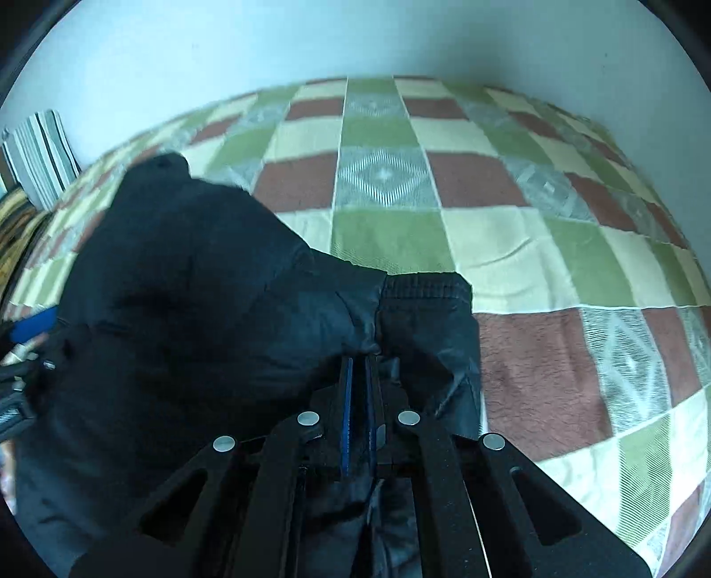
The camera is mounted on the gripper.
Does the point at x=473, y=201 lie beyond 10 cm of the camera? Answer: yes
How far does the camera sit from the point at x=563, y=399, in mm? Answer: about 129 mm
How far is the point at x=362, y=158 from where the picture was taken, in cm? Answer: about 28.1 cm
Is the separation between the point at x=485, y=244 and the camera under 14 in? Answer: yes
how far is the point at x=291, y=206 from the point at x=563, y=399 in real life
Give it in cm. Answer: about 27.3 cm
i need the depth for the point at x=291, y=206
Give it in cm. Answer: about 24.5 cm
